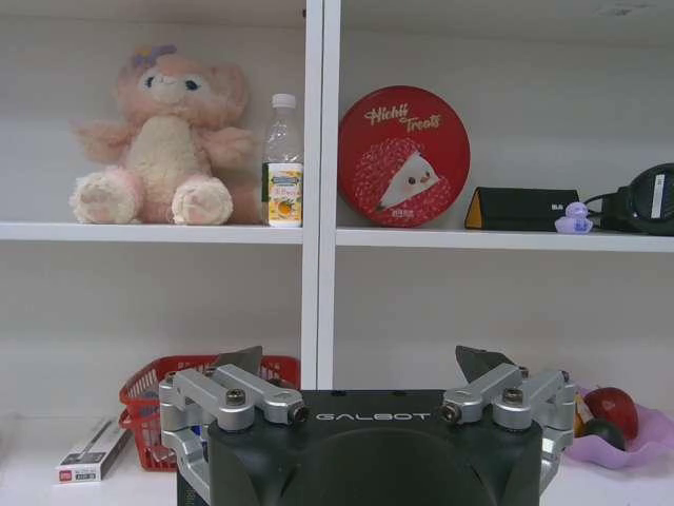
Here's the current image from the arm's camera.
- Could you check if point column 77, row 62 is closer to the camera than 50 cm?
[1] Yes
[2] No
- 2
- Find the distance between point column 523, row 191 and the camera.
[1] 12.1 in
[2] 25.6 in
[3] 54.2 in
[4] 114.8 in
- 2
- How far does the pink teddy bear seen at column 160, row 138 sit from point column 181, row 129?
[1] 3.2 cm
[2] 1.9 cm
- 1
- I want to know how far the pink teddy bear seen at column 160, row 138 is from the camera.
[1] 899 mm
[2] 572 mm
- 2
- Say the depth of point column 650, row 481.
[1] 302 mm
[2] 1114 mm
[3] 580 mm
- 3
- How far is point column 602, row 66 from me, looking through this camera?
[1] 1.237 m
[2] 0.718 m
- 2
